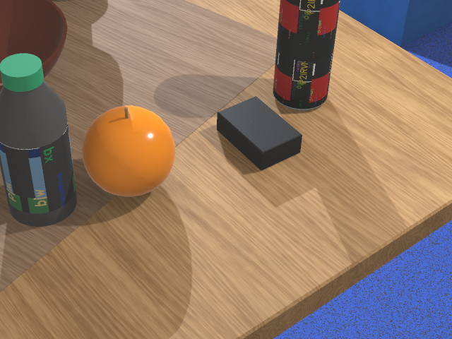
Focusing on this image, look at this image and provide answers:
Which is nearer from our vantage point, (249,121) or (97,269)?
(97,269)

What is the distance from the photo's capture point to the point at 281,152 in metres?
0.74

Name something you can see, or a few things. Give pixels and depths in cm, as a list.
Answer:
- bottle [34,145]: 62.7 cm

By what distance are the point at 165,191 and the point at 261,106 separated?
0.416 ft

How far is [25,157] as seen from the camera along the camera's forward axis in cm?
63.4

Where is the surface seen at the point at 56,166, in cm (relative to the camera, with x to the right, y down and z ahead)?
(-13.1, -0.2, 65.1)

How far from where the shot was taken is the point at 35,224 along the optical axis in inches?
26.84

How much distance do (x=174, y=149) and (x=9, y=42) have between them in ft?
0.87

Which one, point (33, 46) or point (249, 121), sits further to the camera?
point (33, 46)

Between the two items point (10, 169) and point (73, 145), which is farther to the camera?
point (73, 145)

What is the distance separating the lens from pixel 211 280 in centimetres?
64.7

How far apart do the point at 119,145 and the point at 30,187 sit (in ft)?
0.25

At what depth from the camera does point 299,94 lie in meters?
0.79

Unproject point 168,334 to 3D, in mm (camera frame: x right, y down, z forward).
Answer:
(-41, 119, 608)

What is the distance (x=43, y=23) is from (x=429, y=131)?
393mm

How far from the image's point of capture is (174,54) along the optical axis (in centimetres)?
87.0

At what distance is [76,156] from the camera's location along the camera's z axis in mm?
748

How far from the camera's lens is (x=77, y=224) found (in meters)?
0.69
